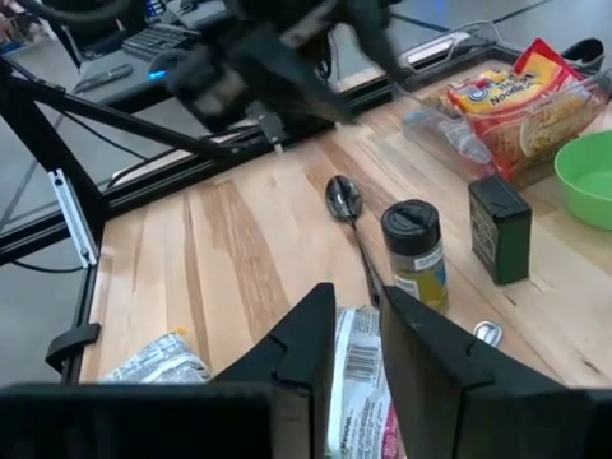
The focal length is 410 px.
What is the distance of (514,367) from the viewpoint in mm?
62

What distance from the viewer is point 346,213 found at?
49.4cm

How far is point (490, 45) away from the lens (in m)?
0.71

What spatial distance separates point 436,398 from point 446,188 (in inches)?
18.06

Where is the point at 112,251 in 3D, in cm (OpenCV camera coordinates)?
(-27.9, 3.2, 60.8)

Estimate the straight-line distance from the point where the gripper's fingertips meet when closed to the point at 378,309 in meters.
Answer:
0.29

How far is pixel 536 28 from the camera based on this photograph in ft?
9.51

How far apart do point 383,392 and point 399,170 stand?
0.33 metres

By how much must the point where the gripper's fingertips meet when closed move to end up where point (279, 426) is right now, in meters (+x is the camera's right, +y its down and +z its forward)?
(-0.017, 0.000, -0.069)

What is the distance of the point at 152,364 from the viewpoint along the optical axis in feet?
1.19

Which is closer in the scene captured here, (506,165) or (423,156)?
(506,165)

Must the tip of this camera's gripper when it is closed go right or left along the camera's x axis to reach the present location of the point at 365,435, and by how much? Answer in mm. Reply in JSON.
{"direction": "right", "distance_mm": 26}

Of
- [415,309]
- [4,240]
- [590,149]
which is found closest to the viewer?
[415,309]

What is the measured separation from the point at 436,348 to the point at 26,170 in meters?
4.54

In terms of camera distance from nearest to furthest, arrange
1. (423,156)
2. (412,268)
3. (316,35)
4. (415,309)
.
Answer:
(415,309) < (316,35) < (412,268) < (423,156)

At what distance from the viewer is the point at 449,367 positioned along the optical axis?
0.06m

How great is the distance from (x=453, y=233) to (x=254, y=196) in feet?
0.96

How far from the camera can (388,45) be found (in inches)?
8.95

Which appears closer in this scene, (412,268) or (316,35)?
(316,35)

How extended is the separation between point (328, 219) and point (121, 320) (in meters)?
0.27

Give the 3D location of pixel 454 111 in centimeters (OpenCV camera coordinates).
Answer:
(16.8, -13.3, 46.3)

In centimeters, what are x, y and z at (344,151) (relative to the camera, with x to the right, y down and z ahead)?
(6.0, -11.9, 63.1)

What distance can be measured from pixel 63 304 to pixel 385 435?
231.2 cm

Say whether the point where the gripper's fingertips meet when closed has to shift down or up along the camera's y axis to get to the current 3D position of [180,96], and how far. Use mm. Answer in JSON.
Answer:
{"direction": "up", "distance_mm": 99}

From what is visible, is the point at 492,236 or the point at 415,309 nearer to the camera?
the point at 415,309

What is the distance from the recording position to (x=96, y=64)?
1403 millimetres

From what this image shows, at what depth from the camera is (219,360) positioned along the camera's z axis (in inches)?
15.73
